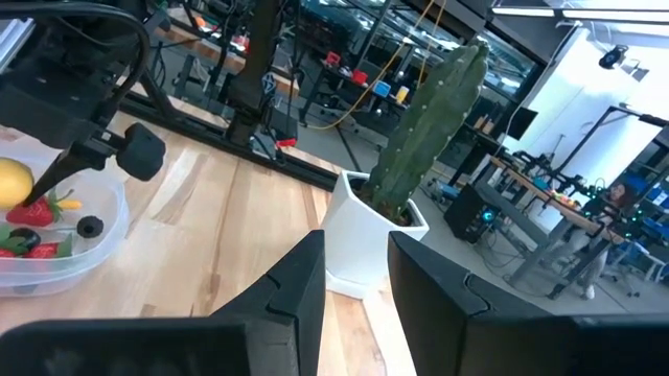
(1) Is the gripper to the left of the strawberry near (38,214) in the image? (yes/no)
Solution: no
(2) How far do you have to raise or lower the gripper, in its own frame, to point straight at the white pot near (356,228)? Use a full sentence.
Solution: The up/down offset of the white pot near (356,228) from the tool axis, in the tool frame, is 14.9 cm down.
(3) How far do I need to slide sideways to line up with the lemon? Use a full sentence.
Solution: Seen from the wrist camera, the lemon is offset from the fingertips by 25.1 cm to the left.
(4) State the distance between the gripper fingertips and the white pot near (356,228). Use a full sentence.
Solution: Right now, the white pot is 33.3 cm from the gripper tips.
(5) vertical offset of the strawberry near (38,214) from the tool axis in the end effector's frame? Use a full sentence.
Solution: In the gripper's frame, the vertical correction needed to align with the strawberry near (38,214) is 8.0 cm down.
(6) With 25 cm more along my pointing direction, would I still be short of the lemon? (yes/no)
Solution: no
